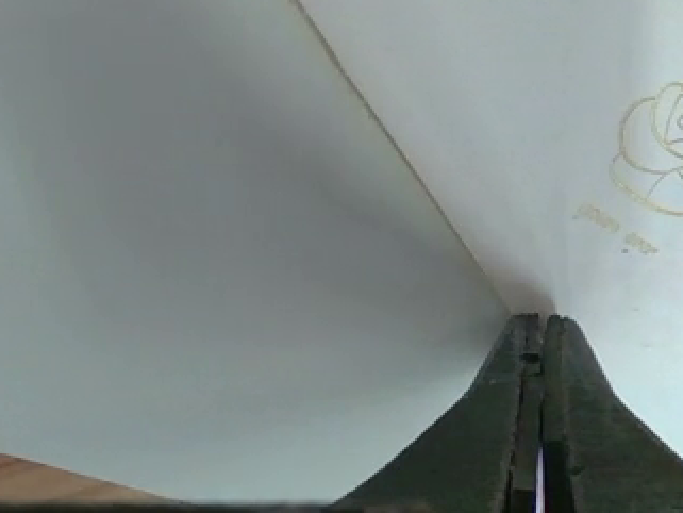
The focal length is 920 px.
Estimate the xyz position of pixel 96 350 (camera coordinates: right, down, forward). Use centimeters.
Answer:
(-3.2, 1.3, 13.5)

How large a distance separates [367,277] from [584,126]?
3.9 cm

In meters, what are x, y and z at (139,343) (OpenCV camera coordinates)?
(-0.027, 0.012, 0.136)

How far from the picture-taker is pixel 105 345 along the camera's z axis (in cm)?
13.5

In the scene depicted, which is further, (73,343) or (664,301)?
(664,301)

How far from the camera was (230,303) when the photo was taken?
0.136 meters

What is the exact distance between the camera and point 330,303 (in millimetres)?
139

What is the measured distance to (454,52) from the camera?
4.81 inches

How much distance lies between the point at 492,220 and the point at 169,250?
1.79 inches

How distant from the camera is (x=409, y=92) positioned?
124mm

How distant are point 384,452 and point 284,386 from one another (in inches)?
0.94

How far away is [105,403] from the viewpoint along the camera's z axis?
14.0cm

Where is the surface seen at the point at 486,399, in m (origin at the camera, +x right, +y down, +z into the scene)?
(0.017, 0.016, 0.105)

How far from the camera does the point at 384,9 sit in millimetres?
117

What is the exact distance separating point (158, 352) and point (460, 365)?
0.153 ft

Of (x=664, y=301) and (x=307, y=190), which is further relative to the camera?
(x=664, y=301)

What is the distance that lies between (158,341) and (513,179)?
5.5 centimetres

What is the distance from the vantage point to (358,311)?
0.464ft

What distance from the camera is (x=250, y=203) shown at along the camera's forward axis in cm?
12.8

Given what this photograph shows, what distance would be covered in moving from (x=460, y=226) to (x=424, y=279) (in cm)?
1.0
